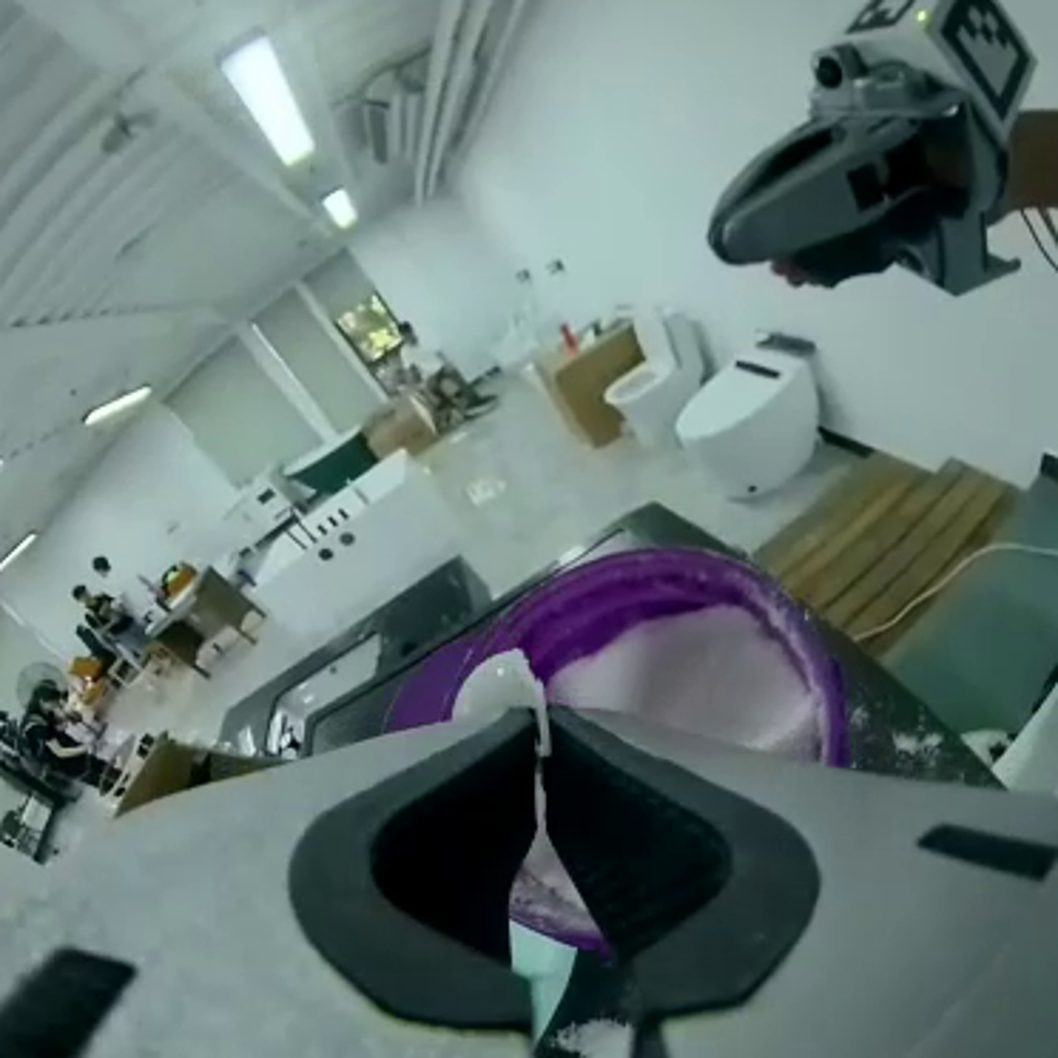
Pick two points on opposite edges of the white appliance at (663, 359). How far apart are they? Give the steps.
Actual span ≈ 73.0 cm
Opposite edges: (634, 435), (681, 316)
Span in pixels = √((681 - 634)² + (435 - 316)²) = 128 px
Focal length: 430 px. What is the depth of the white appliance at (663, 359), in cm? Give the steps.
Distance = focal length · actual span / span in pixels = 430 · 73.0 / 128 = 245.2 cm
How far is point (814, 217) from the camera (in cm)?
14.8
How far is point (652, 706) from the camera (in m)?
0.204
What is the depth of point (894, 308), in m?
1.121
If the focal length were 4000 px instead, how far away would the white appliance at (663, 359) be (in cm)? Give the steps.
Distance = focal length · actual span / span in pixels = 4000 · 73.0 / 128 = 2281.2 cm
